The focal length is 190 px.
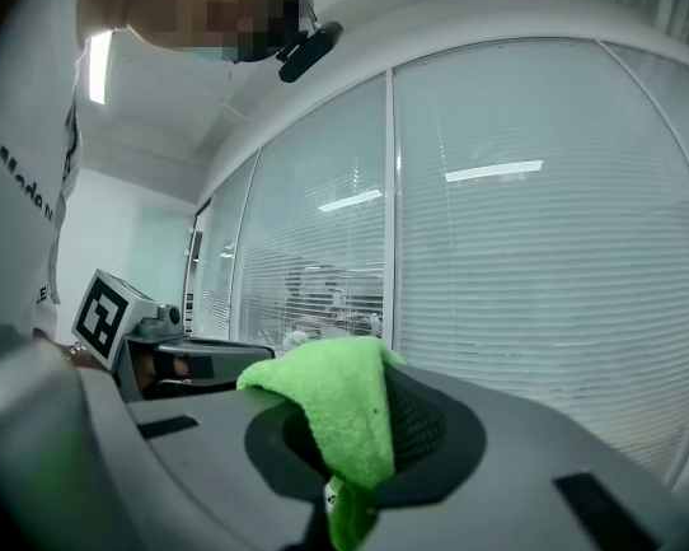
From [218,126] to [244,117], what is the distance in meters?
0.808

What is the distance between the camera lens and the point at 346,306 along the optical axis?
647 mm

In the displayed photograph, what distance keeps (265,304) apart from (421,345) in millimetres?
776

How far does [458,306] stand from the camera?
43.4cm

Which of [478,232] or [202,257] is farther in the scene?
[202,257]

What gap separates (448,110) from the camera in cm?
47.3

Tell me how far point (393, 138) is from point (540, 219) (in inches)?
21.49

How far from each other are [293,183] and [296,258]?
416 millimetres

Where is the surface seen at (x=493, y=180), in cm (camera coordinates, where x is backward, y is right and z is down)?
(-39.0, 39.5, -25.7)

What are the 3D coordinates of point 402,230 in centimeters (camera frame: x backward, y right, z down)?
(-54.7, 17.2, -13.3)

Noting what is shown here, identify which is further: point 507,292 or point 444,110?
point 444,110

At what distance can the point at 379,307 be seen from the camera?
1.860ft

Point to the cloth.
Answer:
[327,388]

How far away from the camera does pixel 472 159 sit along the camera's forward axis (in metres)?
0.427

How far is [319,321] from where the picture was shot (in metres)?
0.716

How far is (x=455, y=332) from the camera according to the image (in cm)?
43.1

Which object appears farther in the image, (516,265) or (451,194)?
(451,194)

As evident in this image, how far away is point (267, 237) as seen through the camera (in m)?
1.009
